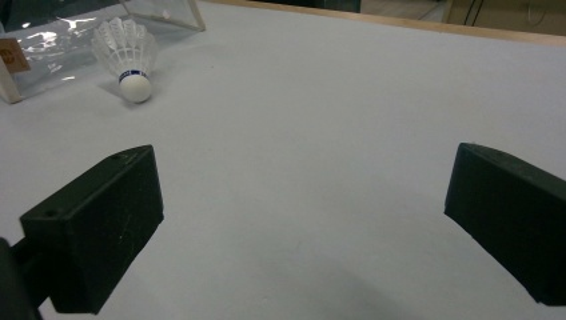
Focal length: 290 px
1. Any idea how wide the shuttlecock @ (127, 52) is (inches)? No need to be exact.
2 inches
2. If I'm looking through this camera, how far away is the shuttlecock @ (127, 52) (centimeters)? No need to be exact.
About 27 centimeters.
